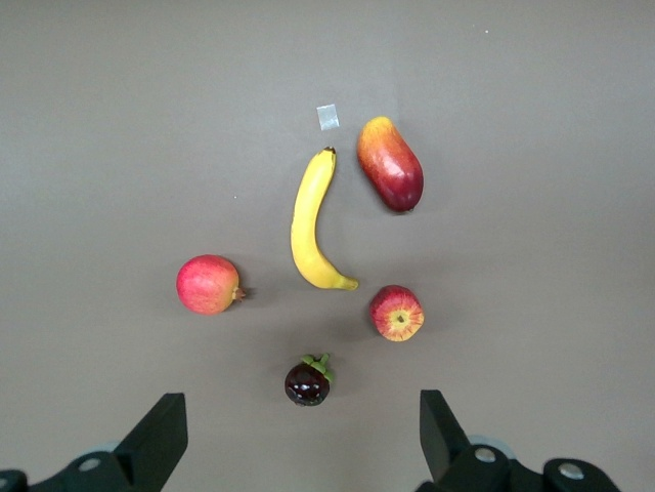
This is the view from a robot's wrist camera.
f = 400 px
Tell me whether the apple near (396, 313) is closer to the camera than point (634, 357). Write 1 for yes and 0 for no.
1
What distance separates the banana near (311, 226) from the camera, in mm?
It's about 510 millimeters away.
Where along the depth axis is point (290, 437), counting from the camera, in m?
Point (290, 437) sits about 0.593 meters away.
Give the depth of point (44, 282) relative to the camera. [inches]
It's about 21.9 inches away.
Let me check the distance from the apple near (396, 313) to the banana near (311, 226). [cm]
About 15.3 centimeters, straight-line.
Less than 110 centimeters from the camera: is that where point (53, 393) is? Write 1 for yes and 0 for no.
1
